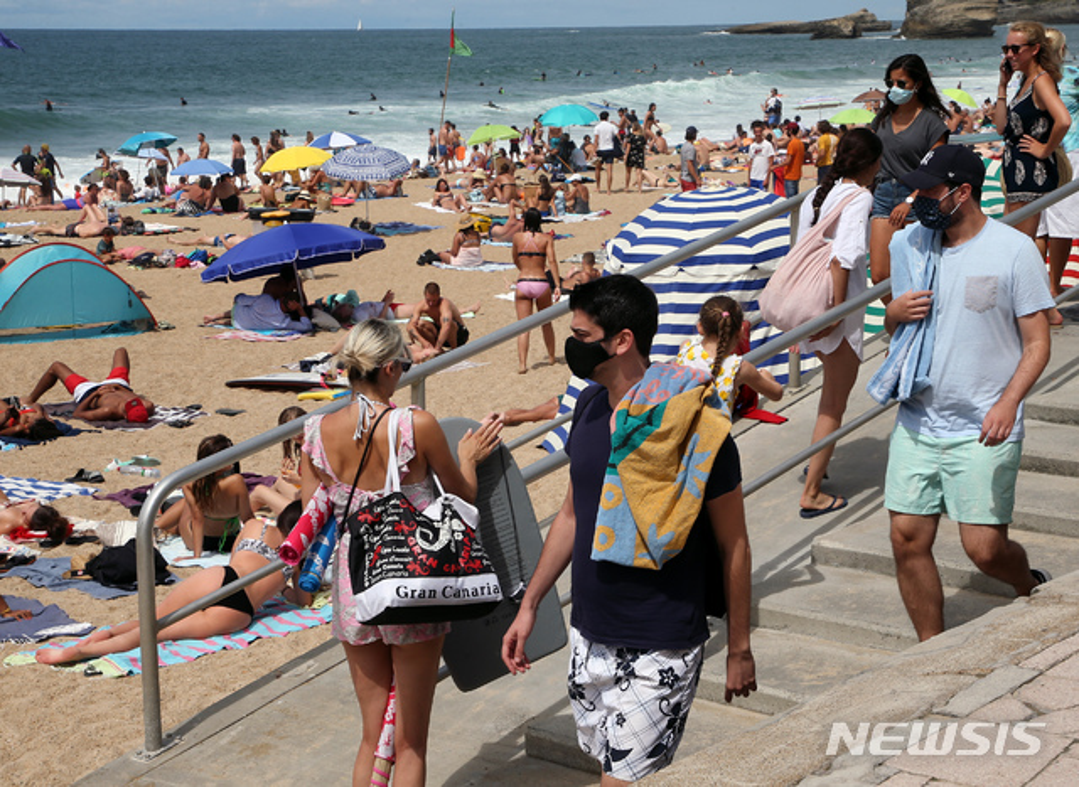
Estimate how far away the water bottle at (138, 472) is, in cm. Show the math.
Edge pixels: (117, 468), (160, 473)
Real size ≈ 34.0 cm
Size in pixels = √((160 - 117)² + (473 - 468)²) = 43 px
Focal length ≈ 1180 px
Depth = focal length · real size / size in pixels = 1180 · 34.0 / 43 = 933.0 cm
